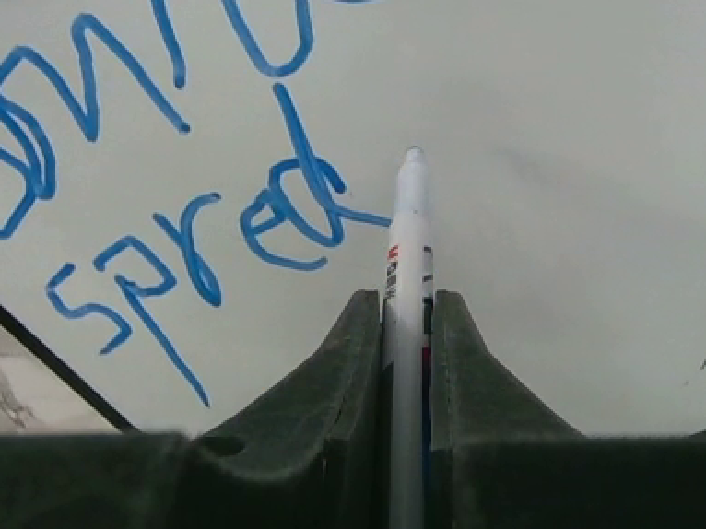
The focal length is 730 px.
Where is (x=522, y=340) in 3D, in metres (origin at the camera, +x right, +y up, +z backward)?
(0.059, -0.026, -0.249)

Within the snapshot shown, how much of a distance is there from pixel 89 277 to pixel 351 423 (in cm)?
18.5

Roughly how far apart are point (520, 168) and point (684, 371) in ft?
0.346

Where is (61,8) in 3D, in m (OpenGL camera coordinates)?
(-0.077, 0.068, -0.197)

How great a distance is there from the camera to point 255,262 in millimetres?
239

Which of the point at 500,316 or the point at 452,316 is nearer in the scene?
the point at 452,316

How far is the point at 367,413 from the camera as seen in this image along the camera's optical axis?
8.7cm

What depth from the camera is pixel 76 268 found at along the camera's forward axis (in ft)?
0.803

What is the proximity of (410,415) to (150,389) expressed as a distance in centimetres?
19.0

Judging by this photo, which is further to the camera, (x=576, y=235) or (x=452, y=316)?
(x=576, y=235)

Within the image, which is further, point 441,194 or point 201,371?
point 201,371

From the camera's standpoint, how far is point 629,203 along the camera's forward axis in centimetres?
21.7

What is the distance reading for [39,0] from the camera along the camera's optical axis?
19.6cm

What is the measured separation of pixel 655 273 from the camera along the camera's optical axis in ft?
0.756

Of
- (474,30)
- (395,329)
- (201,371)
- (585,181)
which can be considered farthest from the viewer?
(201,371)

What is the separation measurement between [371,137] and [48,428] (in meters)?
0.302

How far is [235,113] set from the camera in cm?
21.0

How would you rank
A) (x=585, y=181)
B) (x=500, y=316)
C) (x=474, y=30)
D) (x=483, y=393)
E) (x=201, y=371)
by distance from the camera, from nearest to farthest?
(x=483, y=393) < (x=474, y=30) < (x=585, y=181) < (x=500, y=316) < (x=201, y=371)

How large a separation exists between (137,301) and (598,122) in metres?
0.159

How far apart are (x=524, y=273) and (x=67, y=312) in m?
0.152

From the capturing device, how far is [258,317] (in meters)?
0.251

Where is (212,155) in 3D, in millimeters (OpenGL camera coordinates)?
(-41, 32, -218)

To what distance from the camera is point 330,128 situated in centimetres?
21.0
